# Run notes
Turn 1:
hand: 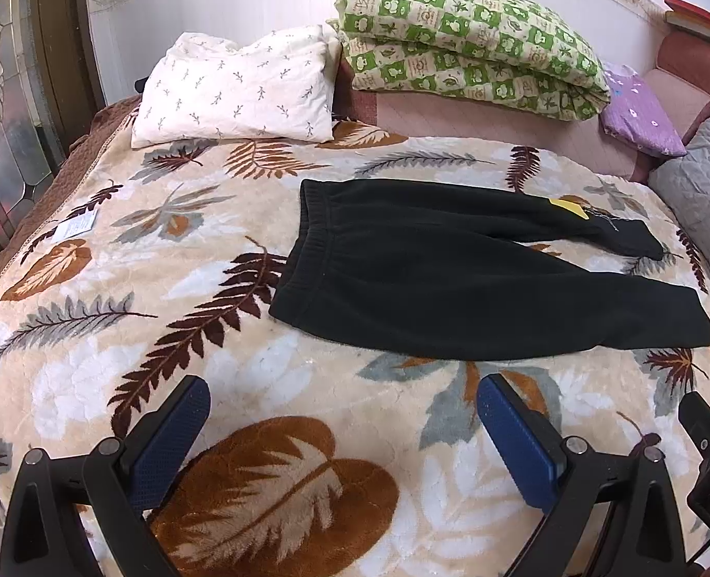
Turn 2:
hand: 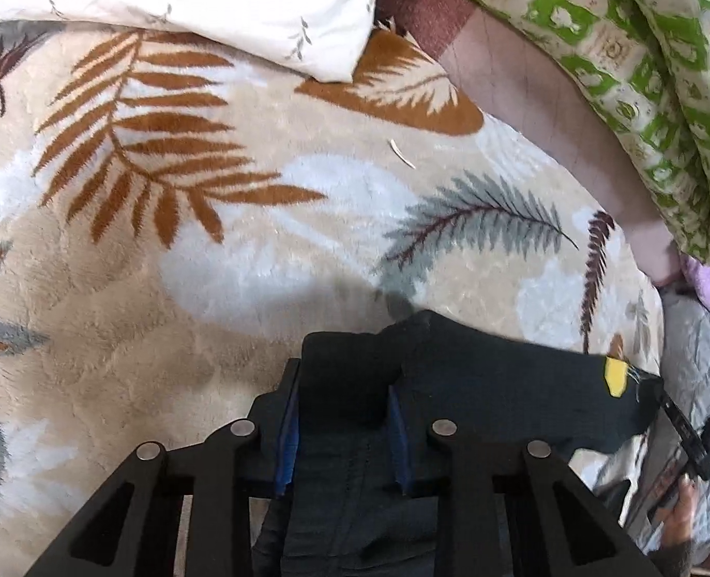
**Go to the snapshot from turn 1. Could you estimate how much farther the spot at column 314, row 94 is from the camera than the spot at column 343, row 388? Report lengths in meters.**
Around 0.24m, I think.

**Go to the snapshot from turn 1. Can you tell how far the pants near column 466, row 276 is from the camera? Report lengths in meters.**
The pants near column 466, row 276 sits about 0.27m away.

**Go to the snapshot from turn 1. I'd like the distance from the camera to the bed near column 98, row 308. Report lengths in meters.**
It's 0.23m away.

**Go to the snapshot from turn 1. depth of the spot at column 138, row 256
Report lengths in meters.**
Maybe 0.29m.

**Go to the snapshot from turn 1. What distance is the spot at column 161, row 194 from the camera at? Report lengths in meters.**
Looks like 0.38m.

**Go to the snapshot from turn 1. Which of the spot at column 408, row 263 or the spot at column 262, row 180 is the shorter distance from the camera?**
Pretty sure it's the spot at column 408, row 263.

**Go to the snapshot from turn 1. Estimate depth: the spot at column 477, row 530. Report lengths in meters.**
Roughly 0.14m from the viewpoint.

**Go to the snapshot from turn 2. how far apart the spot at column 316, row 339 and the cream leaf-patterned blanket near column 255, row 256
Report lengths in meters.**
Estimated: 0.05m.

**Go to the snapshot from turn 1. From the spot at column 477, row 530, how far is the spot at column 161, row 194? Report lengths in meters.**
0.51m or so.

